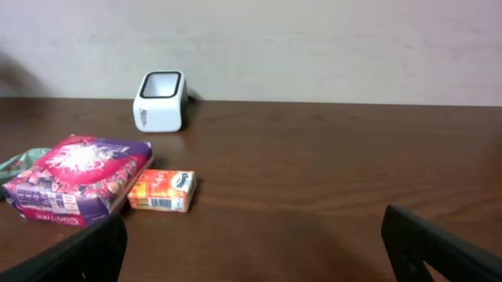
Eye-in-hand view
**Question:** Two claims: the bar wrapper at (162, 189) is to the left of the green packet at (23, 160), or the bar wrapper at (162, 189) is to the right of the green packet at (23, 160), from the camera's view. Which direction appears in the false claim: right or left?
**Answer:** Left

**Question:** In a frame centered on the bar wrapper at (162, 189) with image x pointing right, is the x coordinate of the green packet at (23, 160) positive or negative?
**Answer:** Negative

